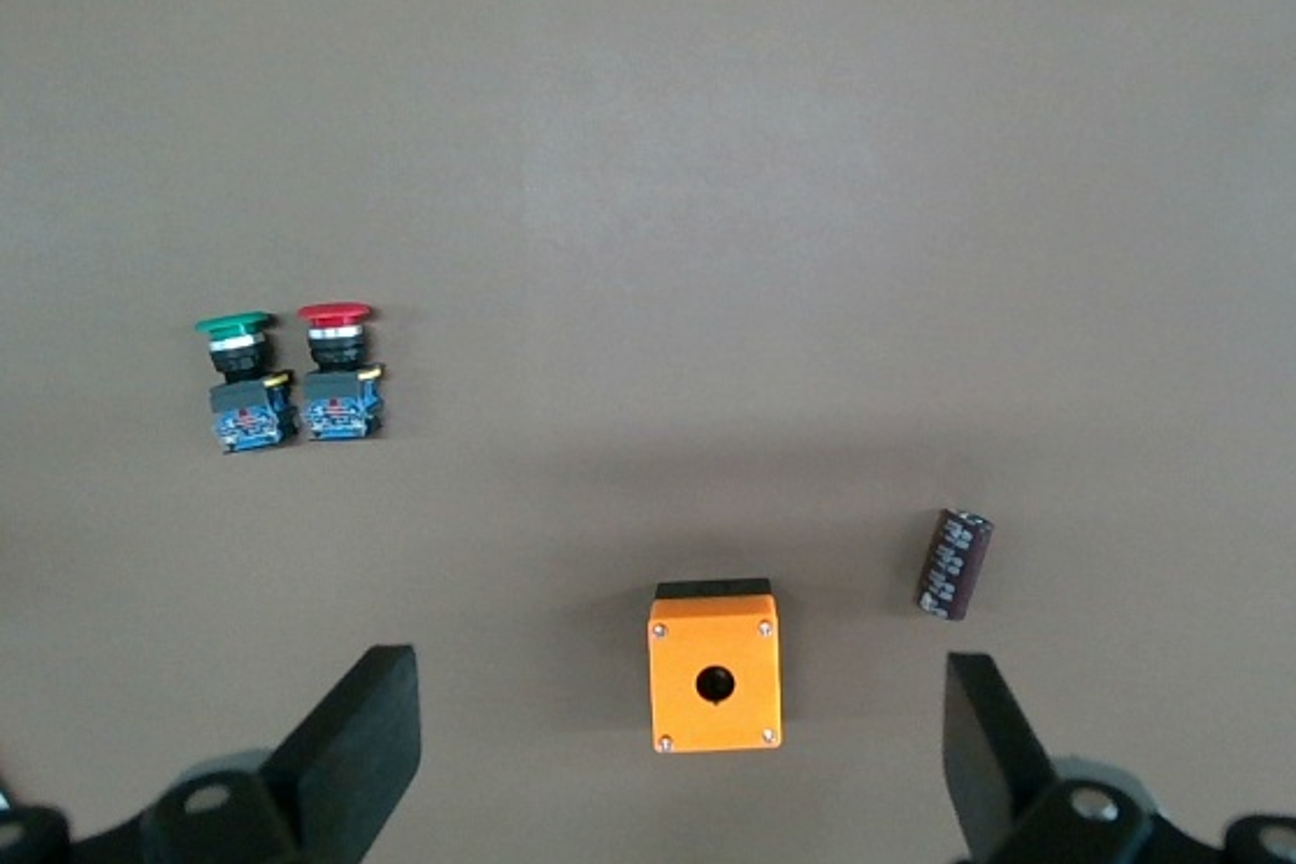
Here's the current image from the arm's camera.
range to the orange box: 50.0 centimeters
the orange box breadth: 7.1 centimeters
